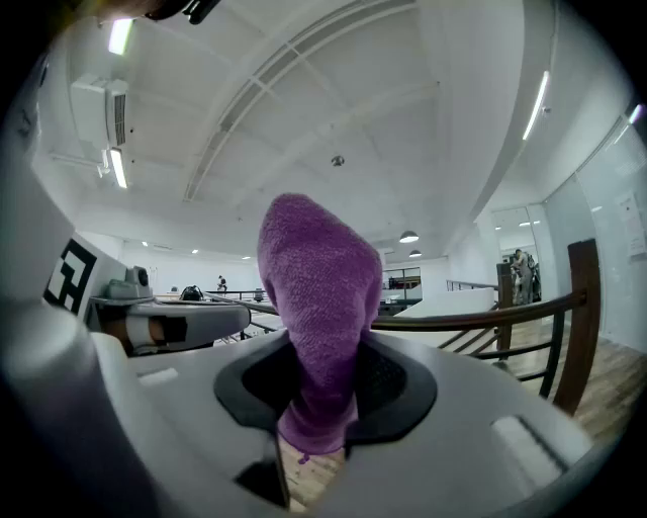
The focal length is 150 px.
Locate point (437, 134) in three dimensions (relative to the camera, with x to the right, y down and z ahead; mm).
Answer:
(2038, -2214, 1996)

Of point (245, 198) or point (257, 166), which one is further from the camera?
point (245, 198)

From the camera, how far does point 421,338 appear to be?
5.744ft

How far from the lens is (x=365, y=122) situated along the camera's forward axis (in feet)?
6.61

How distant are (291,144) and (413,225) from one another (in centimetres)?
515.3

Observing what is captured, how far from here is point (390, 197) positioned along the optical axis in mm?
4081

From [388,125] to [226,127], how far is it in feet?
8.42

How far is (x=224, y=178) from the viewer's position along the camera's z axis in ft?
9.39

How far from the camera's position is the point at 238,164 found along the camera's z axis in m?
2.57

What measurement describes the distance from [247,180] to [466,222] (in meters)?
4.66

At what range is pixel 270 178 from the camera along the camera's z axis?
10.215 feet

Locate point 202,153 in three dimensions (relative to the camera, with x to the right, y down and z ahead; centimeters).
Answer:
(-210.0, -171.3, 187.7)

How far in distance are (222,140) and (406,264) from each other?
8.49 m

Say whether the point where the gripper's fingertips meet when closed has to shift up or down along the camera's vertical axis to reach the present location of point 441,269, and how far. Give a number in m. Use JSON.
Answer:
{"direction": "down", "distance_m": 0.683}

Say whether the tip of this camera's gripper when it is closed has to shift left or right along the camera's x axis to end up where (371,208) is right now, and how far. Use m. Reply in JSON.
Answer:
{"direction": "right", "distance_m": 1.466}

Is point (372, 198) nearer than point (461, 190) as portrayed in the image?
No

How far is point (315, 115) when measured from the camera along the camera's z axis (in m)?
1.81

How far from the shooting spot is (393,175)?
10.636 ft

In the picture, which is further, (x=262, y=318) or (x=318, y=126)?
(x=262, y=318)

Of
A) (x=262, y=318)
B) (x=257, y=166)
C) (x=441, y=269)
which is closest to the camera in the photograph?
(x=257, y=166)

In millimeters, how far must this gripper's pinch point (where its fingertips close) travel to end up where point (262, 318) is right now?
5486

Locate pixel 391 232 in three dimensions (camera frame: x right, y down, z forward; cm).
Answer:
(282.0, -95.4, 627.1)

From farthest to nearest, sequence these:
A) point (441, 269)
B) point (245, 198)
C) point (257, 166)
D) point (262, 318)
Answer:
point (441, 269)
point (262, 318)
point (245, 198)
point (257, 166)

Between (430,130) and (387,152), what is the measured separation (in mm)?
923

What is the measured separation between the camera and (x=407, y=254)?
7.45 m

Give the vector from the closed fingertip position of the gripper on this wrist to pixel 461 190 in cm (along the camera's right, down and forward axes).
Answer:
(228.4, -112.5, 185.8)

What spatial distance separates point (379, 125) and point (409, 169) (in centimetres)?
139.6
